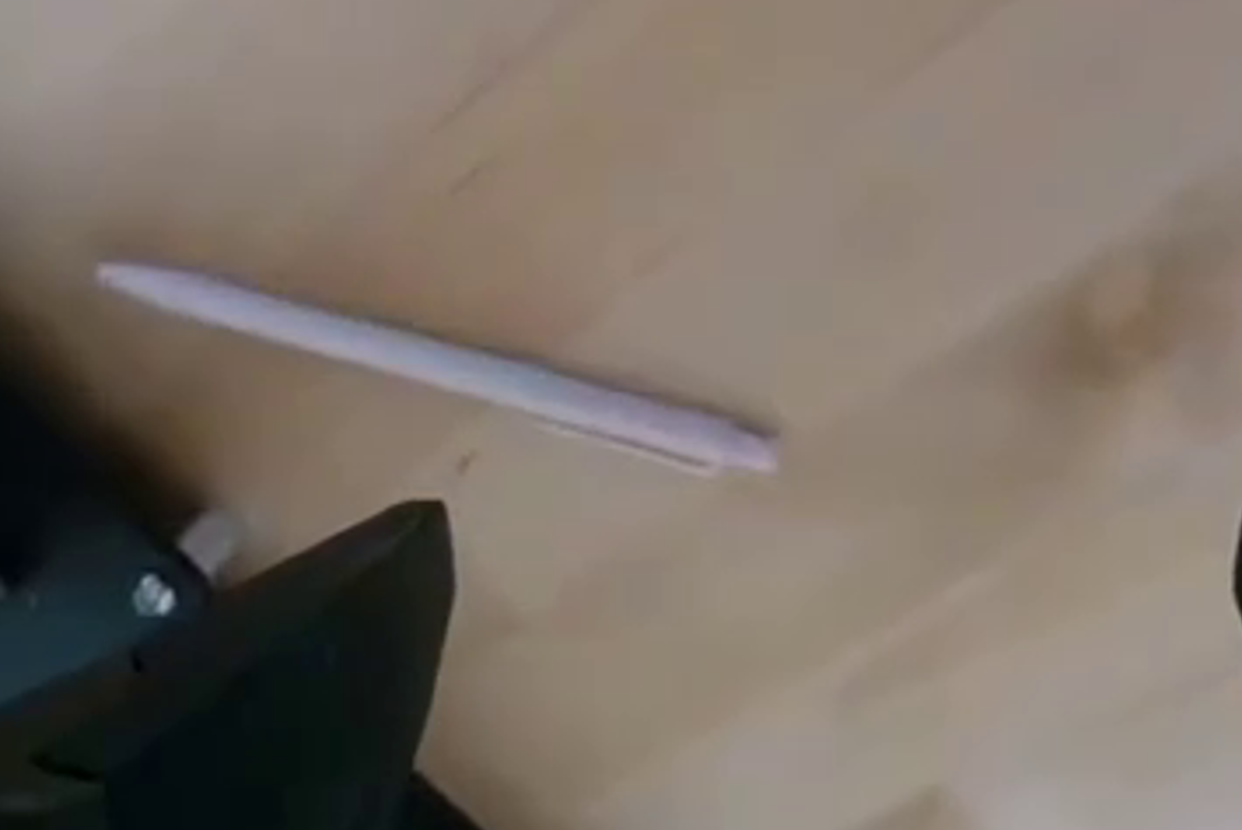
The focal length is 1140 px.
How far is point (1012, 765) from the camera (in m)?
0.268
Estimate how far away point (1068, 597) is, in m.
0.245
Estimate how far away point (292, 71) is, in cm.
21.5
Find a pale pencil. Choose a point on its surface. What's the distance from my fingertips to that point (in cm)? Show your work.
Where the fingertips would meet: at (835, 560), depth ≈ 11.0 cm
Pale pencil: at (442, 376), depth ≈ 23.7 cm
Forward = object depth - fingertip depth = 23.7 - 11.0 = 12.7 cm
Right of the fingertips ≈ -7.0 cm
Down from the fingertips ≈ -1.6 cm
Straight-line distance = √(forward² + right² + down²) = √(12.7² + (-7.0)² + (-1.6)²) = 14.6 cm
